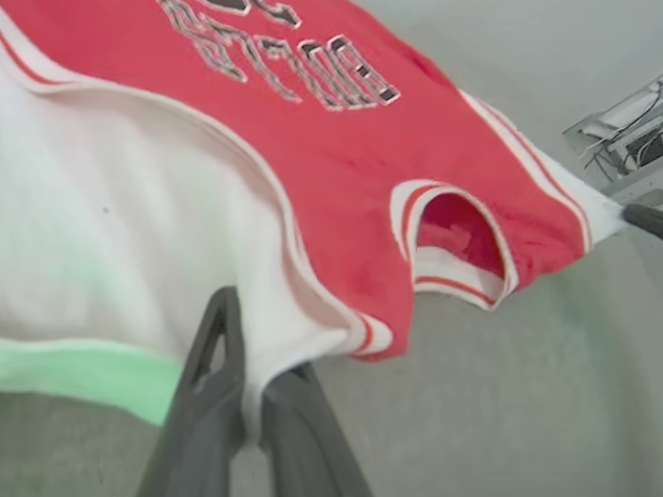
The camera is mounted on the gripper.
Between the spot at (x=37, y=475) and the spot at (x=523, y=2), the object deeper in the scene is the spot at (x=523, y=2).
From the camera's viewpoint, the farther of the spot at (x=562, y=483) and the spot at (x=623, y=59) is the spot at (x=623, y=59).
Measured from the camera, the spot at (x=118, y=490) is 14.9 centimetres away.
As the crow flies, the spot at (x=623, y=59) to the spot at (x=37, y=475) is 102.5 centimetres.
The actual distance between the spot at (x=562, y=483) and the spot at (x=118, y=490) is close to 24.5 centimetres.
